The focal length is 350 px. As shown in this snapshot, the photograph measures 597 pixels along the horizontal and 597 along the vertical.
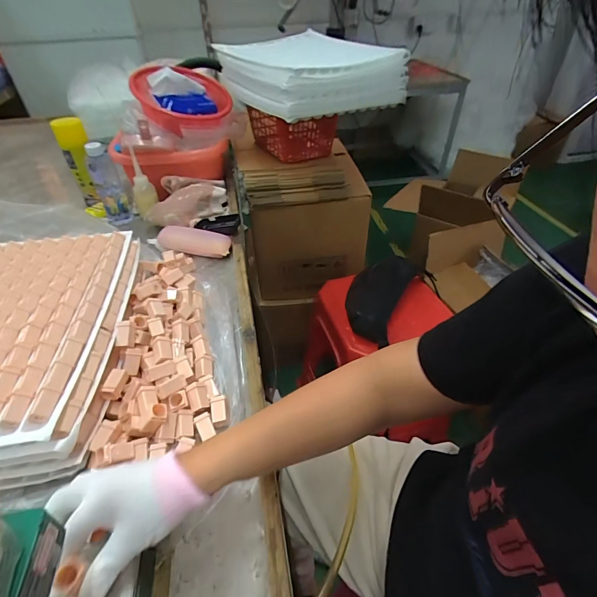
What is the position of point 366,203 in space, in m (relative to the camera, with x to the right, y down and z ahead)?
(0.177, -0.247, 0.917)

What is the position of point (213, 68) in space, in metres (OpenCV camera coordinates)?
(-0.252, -0.685, 1.049)

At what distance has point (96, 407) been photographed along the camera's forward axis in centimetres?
44.2

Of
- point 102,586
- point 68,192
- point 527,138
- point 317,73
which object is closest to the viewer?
point 102,586

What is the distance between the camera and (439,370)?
32.8 cm

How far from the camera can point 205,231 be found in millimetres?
735

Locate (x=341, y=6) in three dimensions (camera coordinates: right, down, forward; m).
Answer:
(0.199, -1.353, 1.631)

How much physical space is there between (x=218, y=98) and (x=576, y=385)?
0.94 meters

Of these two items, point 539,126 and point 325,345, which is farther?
point 539,126

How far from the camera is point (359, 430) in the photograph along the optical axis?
0.37m

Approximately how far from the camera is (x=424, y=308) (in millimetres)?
804

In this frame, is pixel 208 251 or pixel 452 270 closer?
pixel 208 251

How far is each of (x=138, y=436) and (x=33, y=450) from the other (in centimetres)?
10.4

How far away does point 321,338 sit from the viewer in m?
1.12

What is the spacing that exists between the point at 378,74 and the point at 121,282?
0.63 meters

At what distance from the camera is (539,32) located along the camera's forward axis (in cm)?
200.3

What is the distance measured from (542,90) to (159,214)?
2559 millimetres

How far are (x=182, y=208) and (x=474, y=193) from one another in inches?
50.12

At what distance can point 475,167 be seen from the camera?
1599mm

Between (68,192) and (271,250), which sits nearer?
(271,250)

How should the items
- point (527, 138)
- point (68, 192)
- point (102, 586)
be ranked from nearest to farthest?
point (102, 586) → point (68, 192) → point (527, 138)

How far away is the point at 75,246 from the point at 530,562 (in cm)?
69.2

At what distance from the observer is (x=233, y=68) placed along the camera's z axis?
31.33 inches
